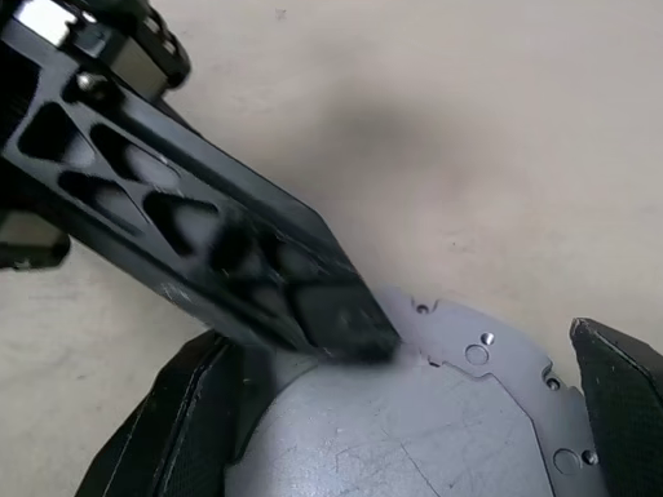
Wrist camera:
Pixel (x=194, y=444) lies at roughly 2.9 inches from the camera.
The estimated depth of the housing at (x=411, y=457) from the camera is 3.5 inches.
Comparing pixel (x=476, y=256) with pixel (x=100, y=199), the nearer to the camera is pixel (x=100, y=199).
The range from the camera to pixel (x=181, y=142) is 3.5 inches.
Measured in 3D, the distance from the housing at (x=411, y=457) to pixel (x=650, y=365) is 1.7 inches.
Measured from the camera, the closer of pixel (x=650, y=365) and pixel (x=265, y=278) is pixel (x=650, y=365).
